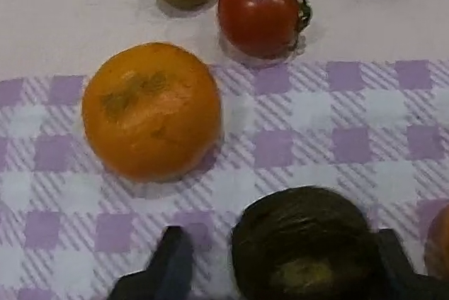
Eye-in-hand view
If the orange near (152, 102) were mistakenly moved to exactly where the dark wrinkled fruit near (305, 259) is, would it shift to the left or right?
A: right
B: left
A
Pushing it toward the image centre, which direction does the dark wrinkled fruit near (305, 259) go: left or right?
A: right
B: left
B
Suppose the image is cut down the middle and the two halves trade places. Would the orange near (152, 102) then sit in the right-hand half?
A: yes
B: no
A
